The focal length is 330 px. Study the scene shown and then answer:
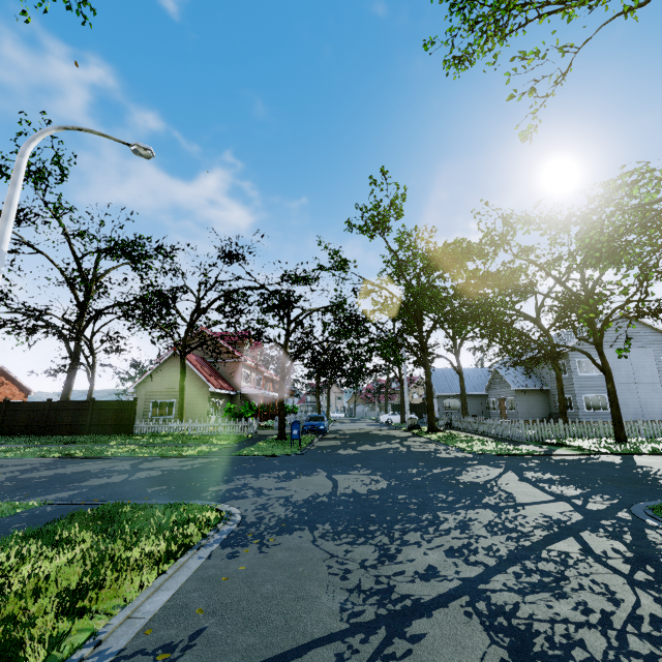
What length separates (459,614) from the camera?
2.98 meters

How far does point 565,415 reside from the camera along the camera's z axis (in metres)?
20.4

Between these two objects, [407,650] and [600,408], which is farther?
[600,408]

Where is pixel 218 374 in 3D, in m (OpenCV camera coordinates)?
(-10.44, 4.09, 30.80)

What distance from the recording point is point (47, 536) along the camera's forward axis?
4.51m

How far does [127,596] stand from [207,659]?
138 centimetres

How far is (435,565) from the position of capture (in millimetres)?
3934

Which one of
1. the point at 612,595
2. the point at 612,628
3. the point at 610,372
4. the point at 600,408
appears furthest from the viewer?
the point at 600,408

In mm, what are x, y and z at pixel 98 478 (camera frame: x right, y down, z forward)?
(-6544, 4154, 9328)

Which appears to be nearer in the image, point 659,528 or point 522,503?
point 659,528

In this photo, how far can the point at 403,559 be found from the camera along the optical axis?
4105 millimetres

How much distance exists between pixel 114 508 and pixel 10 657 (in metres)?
3.90

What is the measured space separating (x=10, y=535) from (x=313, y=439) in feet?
56.1

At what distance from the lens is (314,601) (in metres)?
3.22

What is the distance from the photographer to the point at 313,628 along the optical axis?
283cm

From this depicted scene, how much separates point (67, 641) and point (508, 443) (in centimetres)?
1832

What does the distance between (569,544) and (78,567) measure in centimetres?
612

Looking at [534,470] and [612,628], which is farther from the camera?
[534,470]

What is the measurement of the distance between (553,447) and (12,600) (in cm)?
1805

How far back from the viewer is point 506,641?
2635 millimetres

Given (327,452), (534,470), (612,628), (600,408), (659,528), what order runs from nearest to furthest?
(612,628) < (659,528) < (534,470) < (327,452) < (600,408)

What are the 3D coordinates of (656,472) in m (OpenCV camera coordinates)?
(9.18, 3.99, 9.34)

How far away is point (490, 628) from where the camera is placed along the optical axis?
2.80 metres
